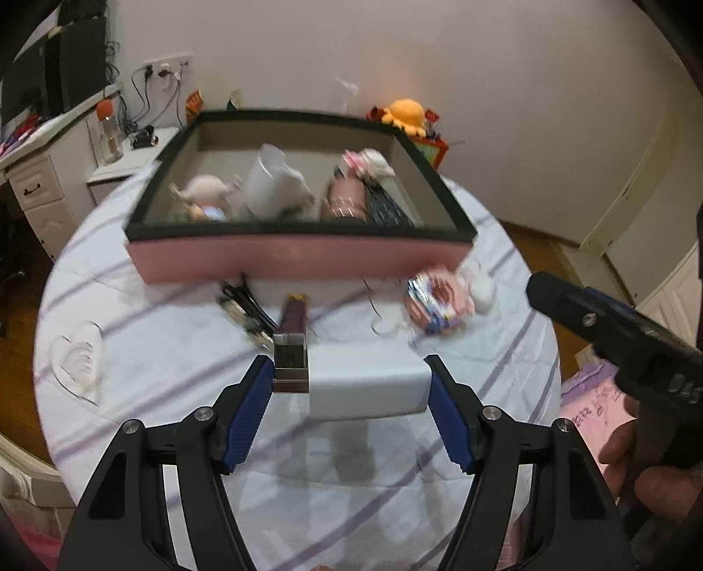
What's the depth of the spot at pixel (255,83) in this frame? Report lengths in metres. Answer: 0.812 metres.
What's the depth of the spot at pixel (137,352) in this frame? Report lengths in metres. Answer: 0.143 metres.
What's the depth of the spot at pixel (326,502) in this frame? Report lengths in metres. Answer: 0.122 metres.
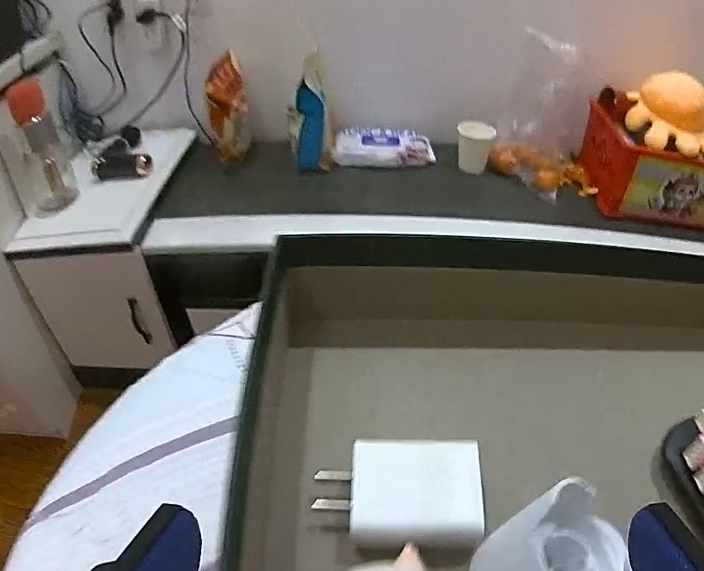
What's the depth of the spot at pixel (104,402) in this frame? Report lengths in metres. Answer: 1.088 metres.
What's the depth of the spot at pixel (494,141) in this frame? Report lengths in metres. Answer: 0.952 metres.
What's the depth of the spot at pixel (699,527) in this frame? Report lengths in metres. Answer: 0.170 metres.
